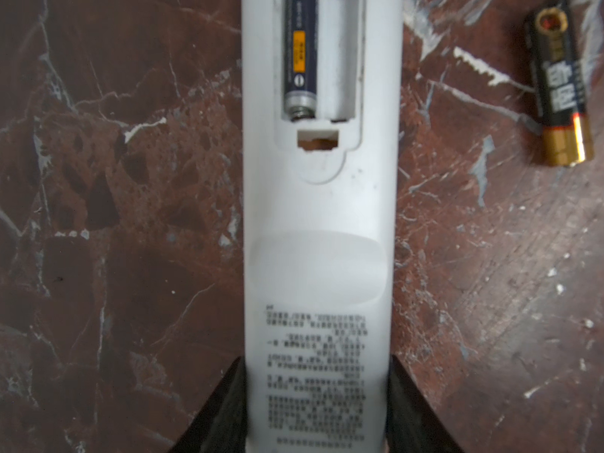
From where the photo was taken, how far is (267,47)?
0.074 meters

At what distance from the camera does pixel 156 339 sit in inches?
5.77

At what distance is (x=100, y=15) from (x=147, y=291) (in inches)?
4.94

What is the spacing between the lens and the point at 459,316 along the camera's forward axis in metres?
0.093

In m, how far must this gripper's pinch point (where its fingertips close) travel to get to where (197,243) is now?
0.078

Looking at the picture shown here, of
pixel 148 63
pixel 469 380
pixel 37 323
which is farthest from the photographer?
pixel 37 323

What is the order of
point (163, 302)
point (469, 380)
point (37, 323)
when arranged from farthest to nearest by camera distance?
point (37, 323), point (163, 302), point (469, 380)

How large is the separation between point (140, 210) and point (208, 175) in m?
0.045

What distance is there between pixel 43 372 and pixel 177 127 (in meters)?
0.193

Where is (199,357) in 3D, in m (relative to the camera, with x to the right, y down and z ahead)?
(-0.054, 0.065, 0.139)

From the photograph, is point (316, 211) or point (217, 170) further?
point (217, 170)

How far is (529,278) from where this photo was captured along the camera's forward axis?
3.32 inches

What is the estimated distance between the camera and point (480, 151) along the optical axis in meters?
0.083

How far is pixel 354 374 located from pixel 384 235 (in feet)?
0.137

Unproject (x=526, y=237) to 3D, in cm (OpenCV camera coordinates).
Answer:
(7.8, 0.4, 8.3)

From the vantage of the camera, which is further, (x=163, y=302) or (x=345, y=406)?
(x=163, y=302)

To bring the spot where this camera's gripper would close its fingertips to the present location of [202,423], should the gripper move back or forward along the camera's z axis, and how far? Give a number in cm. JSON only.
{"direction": "back", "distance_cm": 2.8}

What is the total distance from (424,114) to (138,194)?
0.136 m

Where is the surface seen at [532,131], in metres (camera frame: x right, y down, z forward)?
(0.075, -0.029, 0.078)

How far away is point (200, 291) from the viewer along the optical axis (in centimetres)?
13.1

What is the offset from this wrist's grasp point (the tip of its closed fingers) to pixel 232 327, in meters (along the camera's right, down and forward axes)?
(-0.039, -0.004, 0.035)

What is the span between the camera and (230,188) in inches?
4.59

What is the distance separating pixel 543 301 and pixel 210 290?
0.452 feet

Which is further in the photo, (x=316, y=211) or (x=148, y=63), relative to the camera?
(x=148, y=63)

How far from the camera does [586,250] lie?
7.8cm

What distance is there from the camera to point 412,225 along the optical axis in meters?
0.094

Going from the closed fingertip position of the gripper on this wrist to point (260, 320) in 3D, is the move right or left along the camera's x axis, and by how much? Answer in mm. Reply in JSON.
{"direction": "left", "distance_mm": 18}
